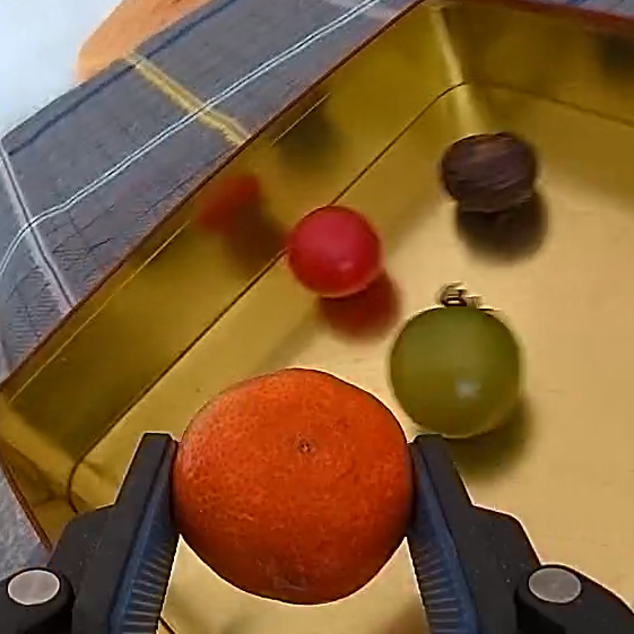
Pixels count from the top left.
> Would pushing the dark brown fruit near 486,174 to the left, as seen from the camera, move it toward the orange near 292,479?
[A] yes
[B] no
A
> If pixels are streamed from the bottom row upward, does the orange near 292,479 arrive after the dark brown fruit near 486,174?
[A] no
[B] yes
A
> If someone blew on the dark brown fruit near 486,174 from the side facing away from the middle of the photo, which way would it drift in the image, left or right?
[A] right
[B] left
B
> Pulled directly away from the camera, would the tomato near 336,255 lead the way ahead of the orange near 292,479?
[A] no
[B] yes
B
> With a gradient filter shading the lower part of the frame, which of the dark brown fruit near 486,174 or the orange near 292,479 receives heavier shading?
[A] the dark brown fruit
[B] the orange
B
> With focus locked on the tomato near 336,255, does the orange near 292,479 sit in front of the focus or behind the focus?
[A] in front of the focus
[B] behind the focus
A
